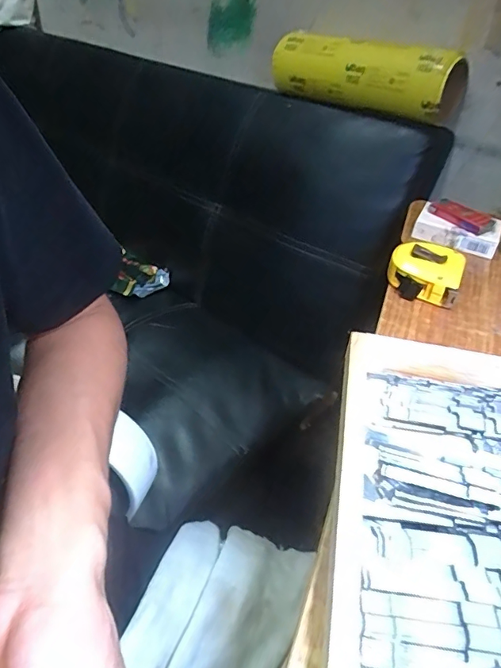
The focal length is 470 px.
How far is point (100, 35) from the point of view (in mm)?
1276

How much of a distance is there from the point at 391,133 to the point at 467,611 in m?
0.733

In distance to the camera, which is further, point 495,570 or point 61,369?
point 61,369

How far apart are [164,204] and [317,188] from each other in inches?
14.05

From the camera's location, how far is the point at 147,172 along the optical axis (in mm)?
1048

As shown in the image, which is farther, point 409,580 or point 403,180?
point 403,180

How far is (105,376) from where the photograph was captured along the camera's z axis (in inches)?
13.72

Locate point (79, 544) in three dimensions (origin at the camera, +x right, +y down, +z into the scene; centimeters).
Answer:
(-8.9, 11.0, 24.6)

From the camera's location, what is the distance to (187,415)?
0.782m

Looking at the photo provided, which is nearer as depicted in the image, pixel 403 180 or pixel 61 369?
pixel 61 369

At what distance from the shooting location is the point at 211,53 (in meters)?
1.075

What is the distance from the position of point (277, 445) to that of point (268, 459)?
3.1 centimetres

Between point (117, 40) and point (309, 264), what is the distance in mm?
888

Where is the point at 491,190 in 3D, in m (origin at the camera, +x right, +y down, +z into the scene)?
(0.418, -0.250, 0.812)

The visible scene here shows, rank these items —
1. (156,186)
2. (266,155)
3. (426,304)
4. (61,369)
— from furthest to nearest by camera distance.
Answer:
(156,186)
(266,155)
(426,304)
(61,369)

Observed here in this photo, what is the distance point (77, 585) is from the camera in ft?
0.749

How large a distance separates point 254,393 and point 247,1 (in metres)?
0.814

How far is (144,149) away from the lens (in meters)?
1.072

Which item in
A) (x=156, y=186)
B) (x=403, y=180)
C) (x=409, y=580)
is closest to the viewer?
(x=409, y=580)

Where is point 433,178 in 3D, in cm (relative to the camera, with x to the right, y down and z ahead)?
(27.6, -23.4, 70.4)

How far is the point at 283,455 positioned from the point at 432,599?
619mm

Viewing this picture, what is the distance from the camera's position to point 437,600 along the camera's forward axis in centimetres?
23.4

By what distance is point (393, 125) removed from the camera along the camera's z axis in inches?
30.29
